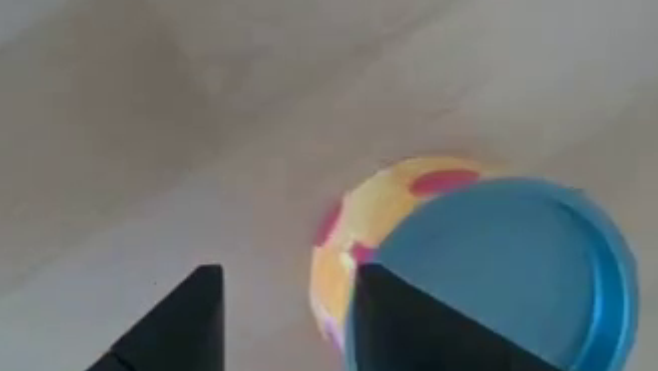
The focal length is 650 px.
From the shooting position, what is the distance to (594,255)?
0.514 feet

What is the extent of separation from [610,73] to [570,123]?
0.052 feet

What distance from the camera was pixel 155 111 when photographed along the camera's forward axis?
0.15 meters

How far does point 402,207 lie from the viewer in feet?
0.47

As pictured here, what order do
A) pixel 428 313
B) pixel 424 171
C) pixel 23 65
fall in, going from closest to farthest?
pixel 428 313, pixel 23 65, pixel 424 171

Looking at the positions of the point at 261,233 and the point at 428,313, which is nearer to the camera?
the point at 428,313

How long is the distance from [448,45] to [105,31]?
81mm

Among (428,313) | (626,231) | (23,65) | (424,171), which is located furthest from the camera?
(626,231)

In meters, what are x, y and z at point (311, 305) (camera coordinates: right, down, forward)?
(-0.005, 0.030, 0.166)

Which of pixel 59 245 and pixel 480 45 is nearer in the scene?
pixel 59 245

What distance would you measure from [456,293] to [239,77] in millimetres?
69

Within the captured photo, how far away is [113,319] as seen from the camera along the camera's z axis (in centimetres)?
15.4

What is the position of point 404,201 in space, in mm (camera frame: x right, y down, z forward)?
(16, 4, 146)

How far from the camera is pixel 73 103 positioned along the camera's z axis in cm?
14.2

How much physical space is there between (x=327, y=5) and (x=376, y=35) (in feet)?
0.04

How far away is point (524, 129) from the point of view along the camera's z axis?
0.17 meters

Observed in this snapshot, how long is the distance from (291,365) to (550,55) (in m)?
0.10

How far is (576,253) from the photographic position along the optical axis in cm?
15.6

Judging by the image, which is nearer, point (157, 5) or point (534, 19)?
point (157, 5)

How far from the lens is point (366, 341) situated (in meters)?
0.10

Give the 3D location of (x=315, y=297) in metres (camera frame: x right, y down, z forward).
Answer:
(-0.004, 0.028, 0.163)

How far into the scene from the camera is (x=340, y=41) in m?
0.16

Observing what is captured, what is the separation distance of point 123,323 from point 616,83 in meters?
0.14
